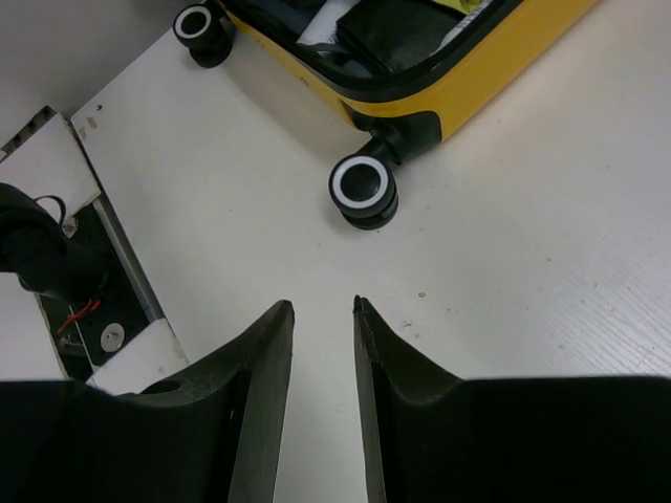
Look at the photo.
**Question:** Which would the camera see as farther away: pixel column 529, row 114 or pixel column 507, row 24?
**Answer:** pixel column 529, row 114

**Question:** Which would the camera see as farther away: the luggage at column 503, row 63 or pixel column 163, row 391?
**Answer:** luggage at column 503, row 63

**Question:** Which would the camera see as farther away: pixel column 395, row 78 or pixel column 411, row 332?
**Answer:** pixel column 411, row 332

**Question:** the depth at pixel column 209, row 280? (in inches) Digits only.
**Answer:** 16.2

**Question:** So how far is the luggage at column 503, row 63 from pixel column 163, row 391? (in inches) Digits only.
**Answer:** 13.6

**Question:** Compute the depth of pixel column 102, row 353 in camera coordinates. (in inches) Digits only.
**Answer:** 16.5

